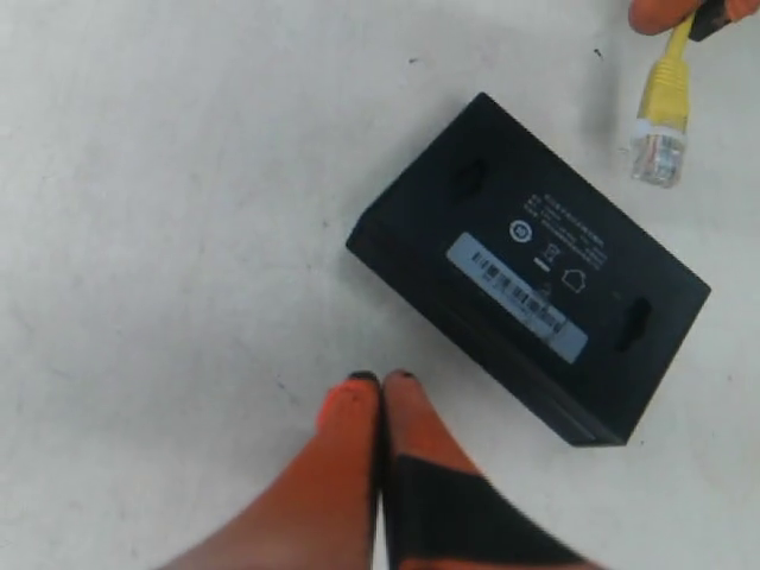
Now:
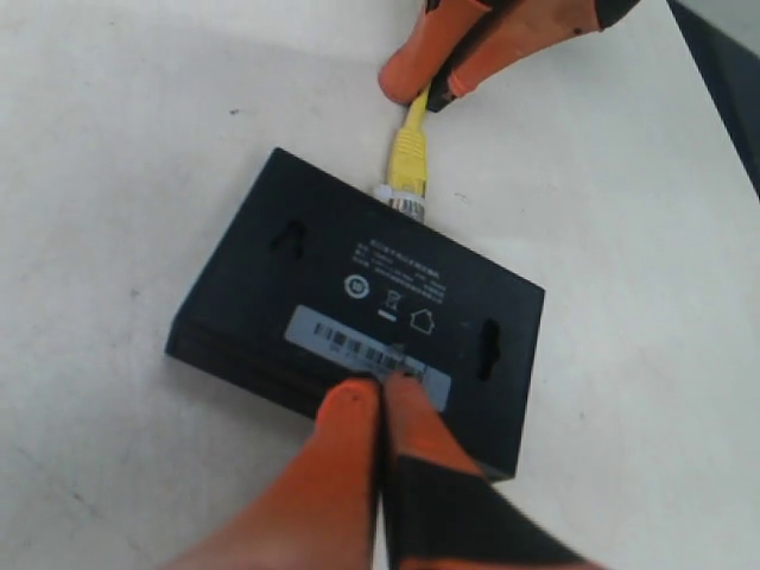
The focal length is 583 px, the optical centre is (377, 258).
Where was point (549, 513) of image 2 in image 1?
[687, 465]
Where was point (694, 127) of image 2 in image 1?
out of view
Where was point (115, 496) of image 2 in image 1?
[309, 390]
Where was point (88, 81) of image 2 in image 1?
[291, 29]
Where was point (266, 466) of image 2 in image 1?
[429, 383]
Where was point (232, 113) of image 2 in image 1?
[411, 62]
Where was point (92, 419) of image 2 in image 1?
[292, 325]
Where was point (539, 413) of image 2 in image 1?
[687, 373]
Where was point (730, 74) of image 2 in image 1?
out of view
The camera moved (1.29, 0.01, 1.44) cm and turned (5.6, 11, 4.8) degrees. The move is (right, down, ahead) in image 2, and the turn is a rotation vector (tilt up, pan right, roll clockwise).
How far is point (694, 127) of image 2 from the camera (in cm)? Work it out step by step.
Same point in image 1: out of view, so can't triangulate
Depth ≈ 26.3 cm
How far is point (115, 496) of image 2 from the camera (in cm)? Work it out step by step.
Same point in image 1: (309, 390)
Lens distortion: small
Corrected for the turn = (309, 390) rotated by (-5.6, -11, -4.8) degrees = (203, 469)
Disparity in x = 203 − 115 = 88 px
Pixels from centre = 203 − 377 = -174 px
Depth = (focal length × move right − pixels from centre × move ahead) / disparity = (583 × 1.29 − (-174) × 1.44) / 88 = (752.07 − (-250.56)) / 88 = 1002.63 / 88 = 11.4 cm
